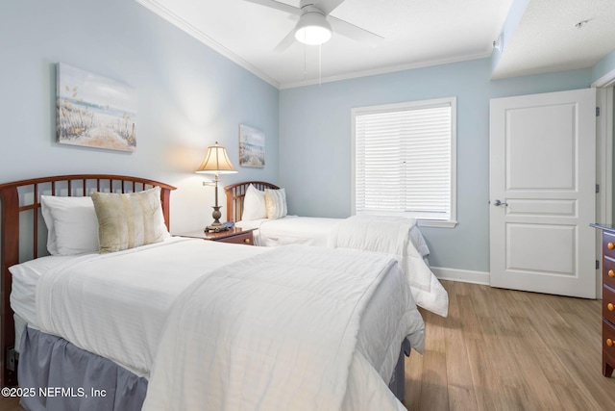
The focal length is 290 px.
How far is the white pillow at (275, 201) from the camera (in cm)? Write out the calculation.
Endpoints: (275, 188), (275, 219)
True size ~ 38.3 cm
Size in the image = 219 - 188 = 31 px
Depth = focal length * true size / size in the image = 290 * 38.3 / 31 = 358.3 cm
